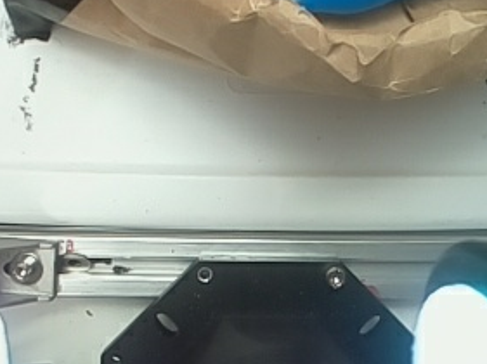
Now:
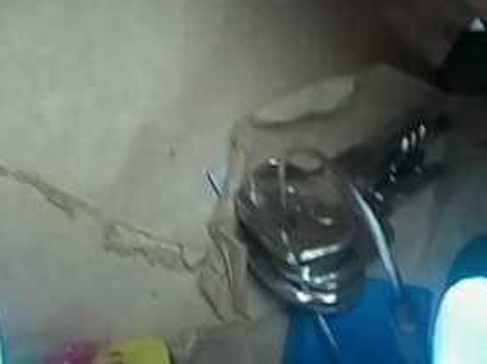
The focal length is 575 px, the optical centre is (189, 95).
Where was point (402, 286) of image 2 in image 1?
out of view
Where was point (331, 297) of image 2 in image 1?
out of view
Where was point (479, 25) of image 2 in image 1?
out of view
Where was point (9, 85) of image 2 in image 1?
out of view
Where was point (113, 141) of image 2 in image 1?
out of view
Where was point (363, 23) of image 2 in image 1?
out of view
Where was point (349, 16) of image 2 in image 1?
out of view
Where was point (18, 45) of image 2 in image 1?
out of view
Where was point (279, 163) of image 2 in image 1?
out of view
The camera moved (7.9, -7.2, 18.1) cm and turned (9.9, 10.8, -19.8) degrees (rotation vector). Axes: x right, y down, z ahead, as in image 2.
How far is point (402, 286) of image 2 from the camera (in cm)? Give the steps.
In image 1: out of view, so can't triangulate
Depth by eye ≈ 13.2 cm
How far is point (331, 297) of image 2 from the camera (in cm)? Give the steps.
In image 1: out of view, so can't triangulate
Depth by eye ≈ 12.6 cm
